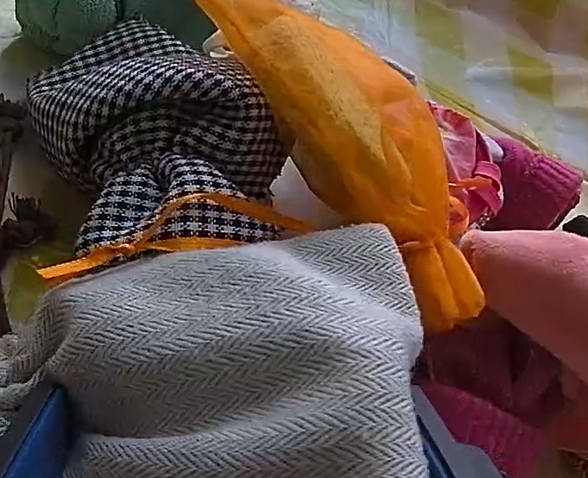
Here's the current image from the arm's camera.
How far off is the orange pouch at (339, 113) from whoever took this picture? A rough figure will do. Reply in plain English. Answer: Its depth is about 16 centimetres.
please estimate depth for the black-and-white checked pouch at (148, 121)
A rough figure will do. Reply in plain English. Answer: It's roughly 15 centimetres from the lens.
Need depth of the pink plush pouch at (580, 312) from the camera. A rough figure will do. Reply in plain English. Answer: About 17 centimetres from the camera.
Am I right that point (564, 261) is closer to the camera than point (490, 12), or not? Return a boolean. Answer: true
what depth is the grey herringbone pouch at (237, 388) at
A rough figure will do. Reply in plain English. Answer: It's 9 centimetres away.
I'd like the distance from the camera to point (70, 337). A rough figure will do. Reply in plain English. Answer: Point (70, 337) sits about 10 centimetres away.
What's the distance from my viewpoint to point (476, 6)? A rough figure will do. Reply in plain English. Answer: 48 centimetres from the camera.
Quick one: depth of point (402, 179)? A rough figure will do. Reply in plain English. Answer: It's 16 centimetres away.
